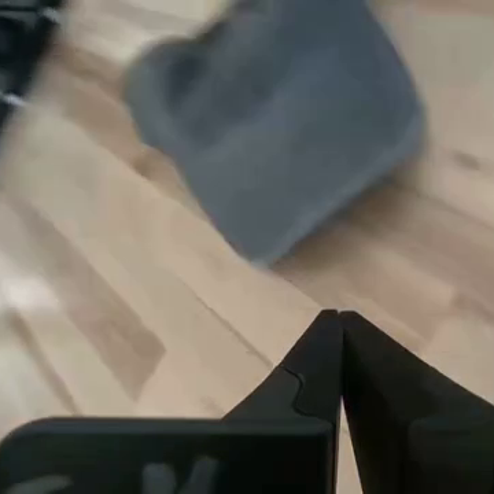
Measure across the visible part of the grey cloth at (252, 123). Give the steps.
Physical size ≈ 14.5 cm
Edges: (184, 176), (379, 25)
Size in pixels = sqrt((379 - 184)^2 + (176 - 25)^2) = 247 px
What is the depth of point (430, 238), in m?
0.226
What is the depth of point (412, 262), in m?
0.228
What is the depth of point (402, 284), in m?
0.228
